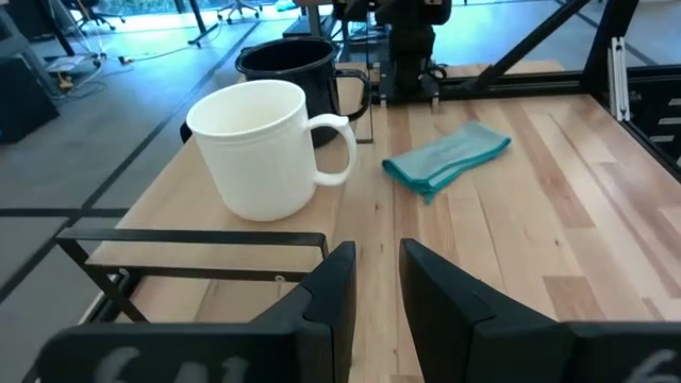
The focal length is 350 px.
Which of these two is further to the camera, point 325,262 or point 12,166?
point 12,166

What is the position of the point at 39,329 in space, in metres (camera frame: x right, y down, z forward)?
(-1.240, 0.547, 1.392)

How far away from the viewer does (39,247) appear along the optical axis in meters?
1.761

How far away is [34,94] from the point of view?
110.43 inches

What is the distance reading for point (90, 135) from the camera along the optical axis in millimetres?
2656

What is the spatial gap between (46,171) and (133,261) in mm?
2783

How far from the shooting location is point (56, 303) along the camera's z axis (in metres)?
1.481

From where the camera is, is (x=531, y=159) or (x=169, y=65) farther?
(x=169, y=65)

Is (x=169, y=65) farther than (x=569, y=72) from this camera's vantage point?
Yes

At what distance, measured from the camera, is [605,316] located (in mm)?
351

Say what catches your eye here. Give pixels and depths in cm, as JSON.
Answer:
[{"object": "white mug", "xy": [266, 149], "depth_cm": 23.7}]

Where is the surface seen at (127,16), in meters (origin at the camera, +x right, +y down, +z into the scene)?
(-2.970, -2.447, 4.669)

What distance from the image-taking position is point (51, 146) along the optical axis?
8.478 ft

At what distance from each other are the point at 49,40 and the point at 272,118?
17.642ft

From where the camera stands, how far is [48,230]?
185.9 centimetres

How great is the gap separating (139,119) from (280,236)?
3.092 meters

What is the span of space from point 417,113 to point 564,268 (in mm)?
415

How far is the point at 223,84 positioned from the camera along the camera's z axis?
3.155m
